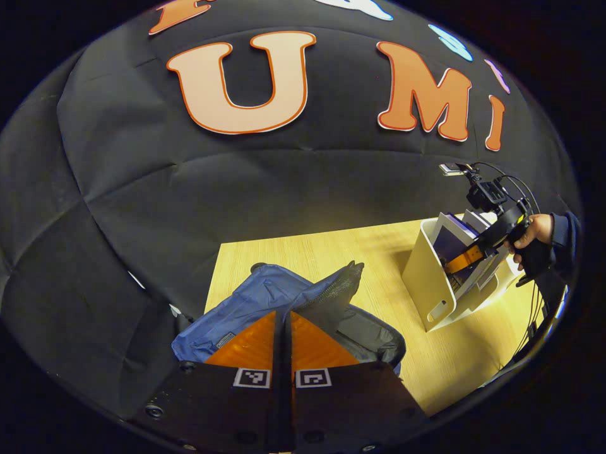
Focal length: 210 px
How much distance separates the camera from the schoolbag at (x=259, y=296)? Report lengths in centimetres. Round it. 36 cm
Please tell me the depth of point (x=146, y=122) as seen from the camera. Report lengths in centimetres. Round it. 31 cm
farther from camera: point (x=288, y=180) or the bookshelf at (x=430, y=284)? point (x=288, y=180)
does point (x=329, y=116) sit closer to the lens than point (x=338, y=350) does no
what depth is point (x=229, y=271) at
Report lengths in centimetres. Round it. 57 cm
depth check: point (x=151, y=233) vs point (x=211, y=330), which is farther point (x=151, y=233)
